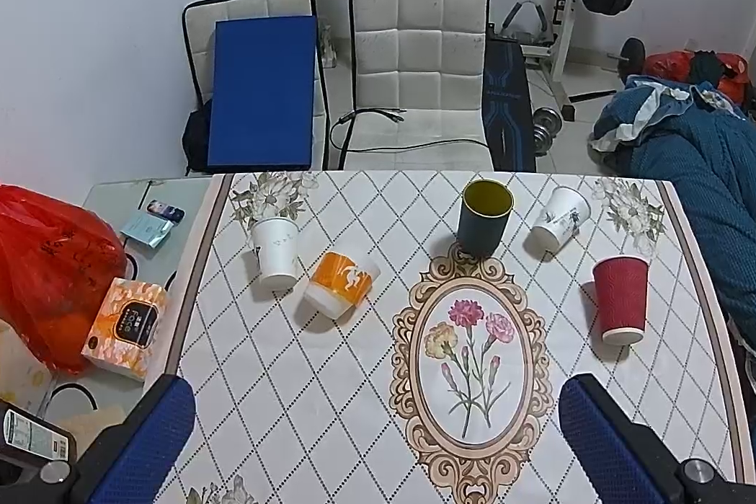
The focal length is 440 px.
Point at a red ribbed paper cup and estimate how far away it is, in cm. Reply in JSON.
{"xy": [620, 298], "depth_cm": 52.8}
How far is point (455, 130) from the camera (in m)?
1.272
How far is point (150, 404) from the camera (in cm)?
9.5
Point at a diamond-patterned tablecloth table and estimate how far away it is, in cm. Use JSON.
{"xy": [300, 449], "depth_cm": 49.4}
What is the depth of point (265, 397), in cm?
53.4
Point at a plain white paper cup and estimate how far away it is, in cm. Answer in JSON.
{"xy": [274, 244], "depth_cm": 60.2}
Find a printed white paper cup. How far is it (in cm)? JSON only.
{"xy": [559, 218], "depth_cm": 61.8}
